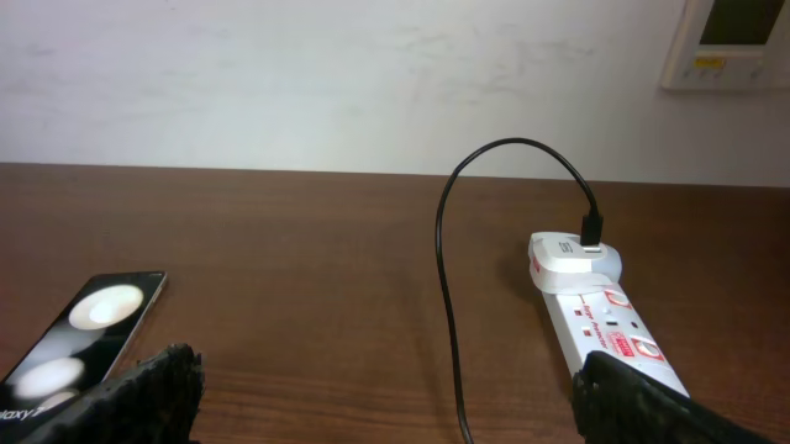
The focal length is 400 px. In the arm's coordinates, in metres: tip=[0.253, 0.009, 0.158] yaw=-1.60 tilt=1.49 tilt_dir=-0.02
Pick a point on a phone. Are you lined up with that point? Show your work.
Phone: pixel (69, 359)
Going straight down, the gripper lands: below the picture
Gap right in the picture ≈ -0.245 m
Gap up in the picture ≈ 0.142 m
Picture right, in the arm's axes = (cos(yaw), sin(yaw)) = (cos(-1.60), sin(-1.60)) = (-0.029, -1.000)
Picture up, in the arm's axes = (-sin(yaw), cos(yaw)) = (1.000, -0.029)
Move = gap right * picture right + gap up * picture up = -0.245 * (-0.029, -1.000) + 0.142 * (1.000, -0.029) = (0.149, 0.241) m
New position = tip + move = (0.253, 0.009) + (0.149, 0.241) = (0.402, 0.250) m
Distance to move = sqrt(0.149^2 + 0.241^2) = 0.283 m
Lined up (within 0.02 m)? 0.283 >= 0.02, so no
